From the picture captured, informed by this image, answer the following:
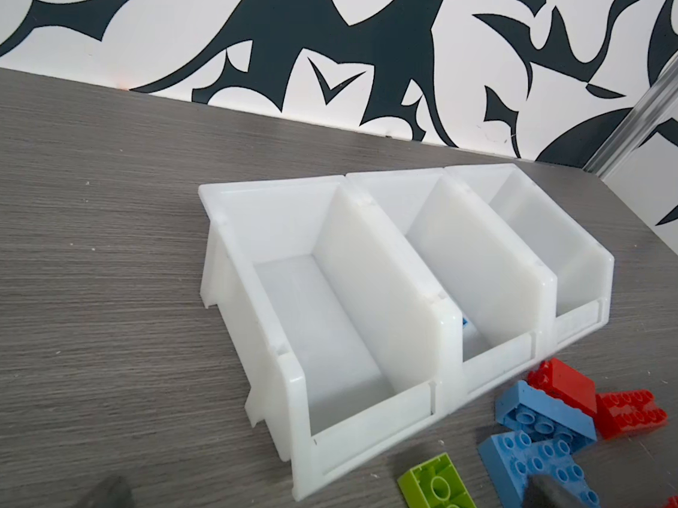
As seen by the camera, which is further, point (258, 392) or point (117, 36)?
point (117, 36)

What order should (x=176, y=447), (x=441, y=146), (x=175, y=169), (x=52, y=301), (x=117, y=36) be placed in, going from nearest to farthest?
1. (x=176, y=447)
2. (x=52, y=301)
3. (x=175, y=169)
4. (x=117, y=36)
5. (x=441, y=146)

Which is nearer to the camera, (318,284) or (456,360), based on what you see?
(456,360)

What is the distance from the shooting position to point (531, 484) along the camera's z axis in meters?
0.092

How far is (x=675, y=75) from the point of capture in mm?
741

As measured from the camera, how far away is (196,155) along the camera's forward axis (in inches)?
16.80

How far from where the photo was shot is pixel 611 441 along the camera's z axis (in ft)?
1.156

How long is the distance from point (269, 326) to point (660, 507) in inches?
13.66

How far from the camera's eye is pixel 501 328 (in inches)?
14.29

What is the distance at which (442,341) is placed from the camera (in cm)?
26.6

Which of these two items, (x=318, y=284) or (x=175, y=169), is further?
(x=175, y=169)

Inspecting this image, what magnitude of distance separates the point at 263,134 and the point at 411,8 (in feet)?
0.818

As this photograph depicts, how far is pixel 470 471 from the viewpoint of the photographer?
0.933 ft

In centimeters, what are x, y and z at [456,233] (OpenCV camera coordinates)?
(11.1, -1.8, 38.8)

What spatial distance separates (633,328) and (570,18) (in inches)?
16.94

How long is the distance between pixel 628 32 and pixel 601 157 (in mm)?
230

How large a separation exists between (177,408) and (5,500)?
0.288 feet

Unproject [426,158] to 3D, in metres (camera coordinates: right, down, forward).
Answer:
(0.130, -0.133, 0.616)

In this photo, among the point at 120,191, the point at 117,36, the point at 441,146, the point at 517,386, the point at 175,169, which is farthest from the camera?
the point at 441,146

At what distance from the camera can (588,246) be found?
41.2cm

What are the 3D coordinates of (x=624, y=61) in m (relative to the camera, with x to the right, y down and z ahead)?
(0.479, -0.301, 0.710)

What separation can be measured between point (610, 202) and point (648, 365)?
0.387 meters

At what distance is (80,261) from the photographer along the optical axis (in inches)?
11.37
